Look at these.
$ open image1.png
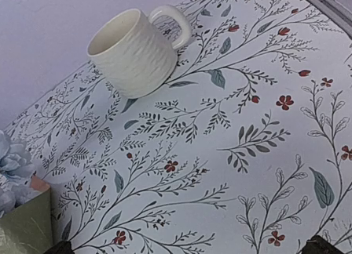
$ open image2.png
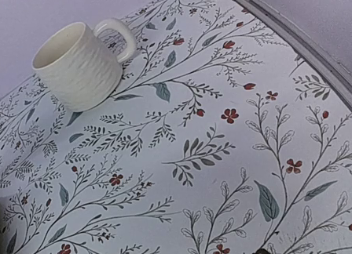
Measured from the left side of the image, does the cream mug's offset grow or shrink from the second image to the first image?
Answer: grow
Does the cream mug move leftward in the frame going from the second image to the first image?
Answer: no
